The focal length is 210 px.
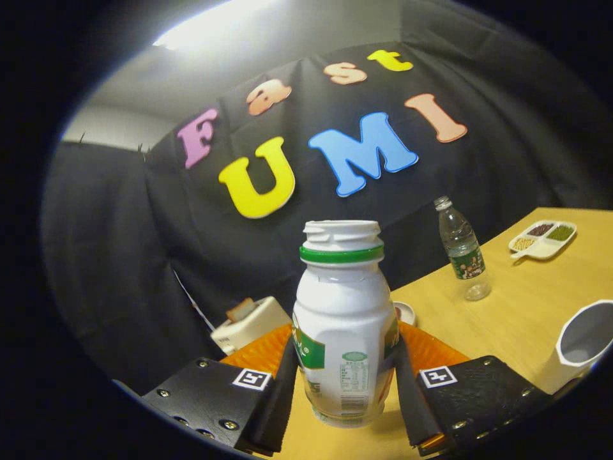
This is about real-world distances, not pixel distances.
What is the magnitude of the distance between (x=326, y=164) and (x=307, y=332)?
675 mm

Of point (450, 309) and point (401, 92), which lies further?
point (401, 92)

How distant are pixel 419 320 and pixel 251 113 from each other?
1037 mm

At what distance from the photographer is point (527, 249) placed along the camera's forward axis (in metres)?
0.249

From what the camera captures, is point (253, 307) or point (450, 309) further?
point (253, 307)

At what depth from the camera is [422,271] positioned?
0.594m

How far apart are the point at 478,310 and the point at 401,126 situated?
717 mm

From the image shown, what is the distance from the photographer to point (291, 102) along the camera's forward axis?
2.423 ft

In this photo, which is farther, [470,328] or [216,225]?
[216,225]

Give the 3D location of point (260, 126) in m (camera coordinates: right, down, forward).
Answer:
(-0.216, -0.492, 0.770)

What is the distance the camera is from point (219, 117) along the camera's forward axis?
83.5cm

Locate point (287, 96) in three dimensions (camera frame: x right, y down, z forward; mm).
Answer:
(-121, -676, 748)

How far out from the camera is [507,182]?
0.500m

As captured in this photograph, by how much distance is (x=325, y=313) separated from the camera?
0.282 ft

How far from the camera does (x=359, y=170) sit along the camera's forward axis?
0.657 meters

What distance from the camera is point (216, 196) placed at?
788mm

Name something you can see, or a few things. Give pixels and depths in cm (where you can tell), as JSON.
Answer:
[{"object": "small white dish", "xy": [405, 312], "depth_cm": 32.6}, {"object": "orange ridged coaster", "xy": [438, 351], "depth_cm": 7.4}, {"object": "clear water bottle", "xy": [461, 249]}, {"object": "white toaster", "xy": [249, 322], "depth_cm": 36.1}, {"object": "table", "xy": [527, 306]}, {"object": "white cup", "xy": [585, 338]}]

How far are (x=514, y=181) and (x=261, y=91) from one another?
1213 millimetres
